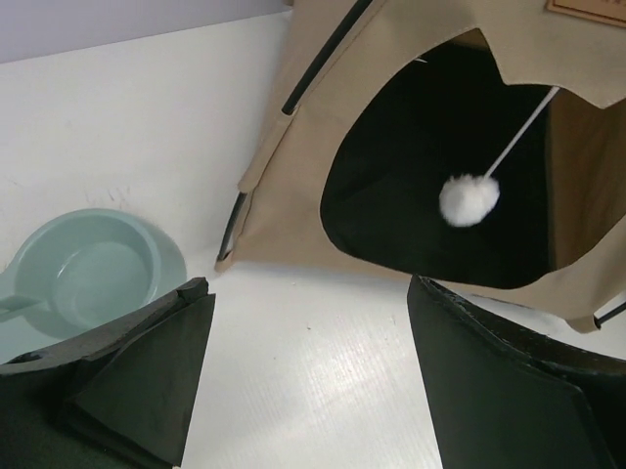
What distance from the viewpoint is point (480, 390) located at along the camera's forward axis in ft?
0.283

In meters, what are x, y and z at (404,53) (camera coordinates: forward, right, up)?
(0.215, 0.051, 0.106)

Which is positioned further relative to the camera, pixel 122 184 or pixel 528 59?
pixel 122 184

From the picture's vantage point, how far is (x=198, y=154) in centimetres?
47.5

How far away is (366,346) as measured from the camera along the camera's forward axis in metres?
0.424

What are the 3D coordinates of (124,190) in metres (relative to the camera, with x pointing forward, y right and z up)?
(0.448, -0.223, 0.060)

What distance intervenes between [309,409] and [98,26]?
53.6cm

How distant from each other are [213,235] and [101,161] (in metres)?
0.166

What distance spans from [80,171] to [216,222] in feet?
0.566

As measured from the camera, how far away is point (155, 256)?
1.235 ft

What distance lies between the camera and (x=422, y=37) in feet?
0.687

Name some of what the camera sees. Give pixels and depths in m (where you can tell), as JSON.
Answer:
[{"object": "pom-pom", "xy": [469, 199]}, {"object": "pale green double bowl", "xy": [88, 274], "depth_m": 0.401}]

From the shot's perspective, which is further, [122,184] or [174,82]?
[174,82]

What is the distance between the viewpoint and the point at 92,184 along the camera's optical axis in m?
0.445

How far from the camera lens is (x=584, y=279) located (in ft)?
1.140

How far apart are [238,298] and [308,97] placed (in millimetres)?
254

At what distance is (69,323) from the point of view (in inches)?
14.80

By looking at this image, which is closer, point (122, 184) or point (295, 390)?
point (295, 390)
